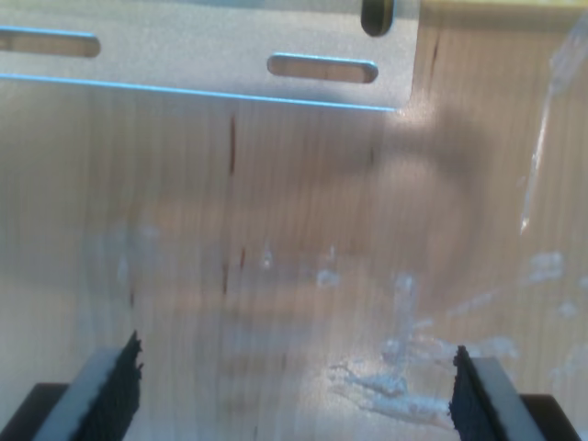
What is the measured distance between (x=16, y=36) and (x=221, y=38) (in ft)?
0.176

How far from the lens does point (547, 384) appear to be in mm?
181

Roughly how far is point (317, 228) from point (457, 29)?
0.227 feet

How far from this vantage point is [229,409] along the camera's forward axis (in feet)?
0.572

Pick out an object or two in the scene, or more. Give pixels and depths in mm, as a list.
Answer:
- slotted metal bracket (203,55): 152 mm

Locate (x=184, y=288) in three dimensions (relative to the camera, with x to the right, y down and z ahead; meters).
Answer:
(-0.035, 0.021, 0.167)

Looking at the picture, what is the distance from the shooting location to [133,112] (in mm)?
156

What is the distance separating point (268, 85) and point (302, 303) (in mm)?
65

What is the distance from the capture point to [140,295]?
166 mm

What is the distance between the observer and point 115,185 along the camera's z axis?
0.525 ft

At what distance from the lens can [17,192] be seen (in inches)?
6.25

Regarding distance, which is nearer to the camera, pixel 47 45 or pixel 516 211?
pixel 47 45

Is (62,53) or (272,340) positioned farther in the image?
(272,340)

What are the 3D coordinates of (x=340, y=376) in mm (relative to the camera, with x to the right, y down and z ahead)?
(12, 49, 175)

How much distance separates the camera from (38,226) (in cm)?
16.1

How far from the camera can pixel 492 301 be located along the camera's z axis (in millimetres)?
175

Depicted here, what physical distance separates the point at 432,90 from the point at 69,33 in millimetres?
100
